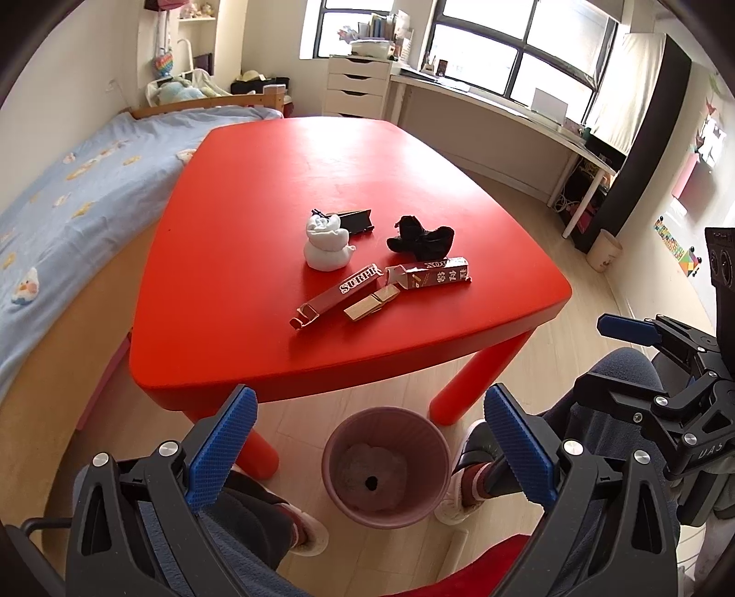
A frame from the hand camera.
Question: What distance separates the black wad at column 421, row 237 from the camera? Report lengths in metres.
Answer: 0.269 m

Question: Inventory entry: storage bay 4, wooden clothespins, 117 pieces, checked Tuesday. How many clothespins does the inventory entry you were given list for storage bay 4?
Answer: The entry lists 117 pieces.

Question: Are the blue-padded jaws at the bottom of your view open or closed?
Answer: They are open, with a wide gap between them.

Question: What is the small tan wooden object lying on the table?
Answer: A wooden clothespin.

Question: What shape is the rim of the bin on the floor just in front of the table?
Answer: The bin's rim is round.

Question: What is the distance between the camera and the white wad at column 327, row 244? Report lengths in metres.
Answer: 0.233 m

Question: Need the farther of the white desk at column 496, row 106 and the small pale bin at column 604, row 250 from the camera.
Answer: The small pale bin

